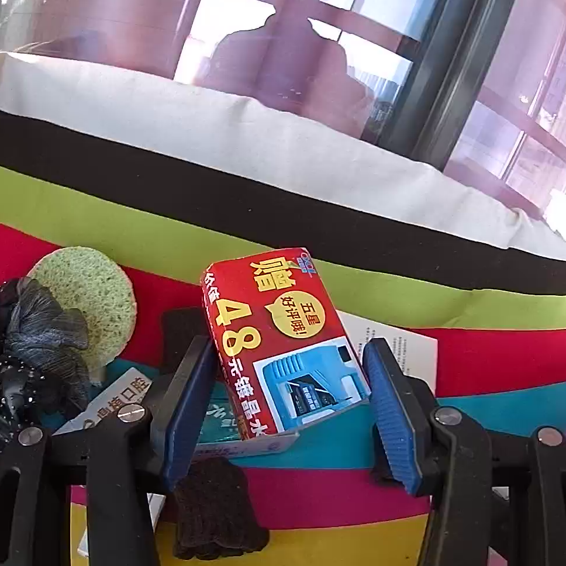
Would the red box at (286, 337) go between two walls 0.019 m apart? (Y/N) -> N
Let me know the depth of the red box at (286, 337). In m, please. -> 0.11 m
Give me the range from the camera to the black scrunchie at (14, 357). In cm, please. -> 12 cm
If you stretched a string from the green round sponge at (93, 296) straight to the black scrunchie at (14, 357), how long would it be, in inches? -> 3 in
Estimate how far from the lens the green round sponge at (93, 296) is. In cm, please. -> 19 cm
